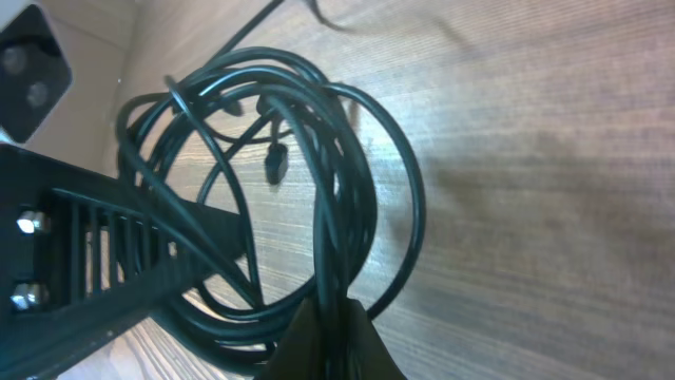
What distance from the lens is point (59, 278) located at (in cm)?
9.8

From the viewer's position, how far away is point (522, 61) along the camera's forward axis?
159 mm

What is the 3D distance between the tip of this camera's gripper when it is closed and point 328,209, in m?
0.03

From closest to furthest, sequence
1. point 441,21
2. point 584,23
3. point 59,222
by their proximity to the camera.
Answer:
point 59,222
point 584,23
point 441,21

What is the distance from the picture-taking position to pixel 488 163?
0.528 ft

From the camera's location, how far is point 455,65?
183 mm

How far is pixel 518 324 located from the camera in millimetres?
140

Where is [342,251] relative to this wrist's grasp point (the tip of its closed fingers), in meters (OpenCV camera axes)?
(0.002, -0.017, 0.001)

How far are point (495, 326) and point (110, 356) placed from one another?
19.77 inches

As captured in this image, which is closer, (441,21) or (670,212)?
(670,212)

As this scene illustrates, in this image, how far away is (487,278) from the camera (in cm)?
15.1

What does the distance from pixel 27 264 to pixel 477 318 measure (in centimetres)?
16.2

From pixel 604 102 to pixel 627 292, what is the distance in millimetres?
72

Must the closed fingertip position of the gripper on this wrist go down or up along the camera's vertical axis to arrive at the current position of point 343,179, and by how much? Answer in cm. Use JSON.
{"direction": "up", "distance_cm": 3.8}

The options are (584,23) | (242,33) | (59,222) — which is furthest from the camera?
(242,33)

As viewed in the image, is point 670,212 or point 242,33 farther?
point 242,33

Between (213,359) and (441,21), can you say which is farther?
(441,21)

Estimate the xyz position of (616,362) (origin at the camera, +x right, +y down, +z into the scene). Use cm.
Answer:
(9.8, 6.0, 11.7)

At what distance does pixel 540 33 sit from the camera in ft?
0.51

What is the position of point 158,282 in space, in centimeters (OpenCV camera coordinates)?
(-5.6, 2.9, 10.8)

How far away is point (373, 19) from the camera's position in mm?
234

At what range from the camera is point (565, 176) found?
5.45 inches

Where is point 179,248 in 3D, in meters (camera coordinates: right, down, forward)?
(-0.053, 0.020, 0.116)

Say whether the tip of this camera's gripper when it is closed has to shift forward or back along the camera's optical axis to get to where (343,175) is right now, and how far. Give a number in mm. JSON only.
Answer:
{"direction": "forward", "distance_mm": 24}

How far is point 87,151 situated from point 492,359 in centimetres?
80.2

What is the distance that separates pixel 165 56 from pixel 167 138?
484 millimetres

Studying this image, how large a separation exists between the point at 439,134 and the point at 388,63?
65 mm
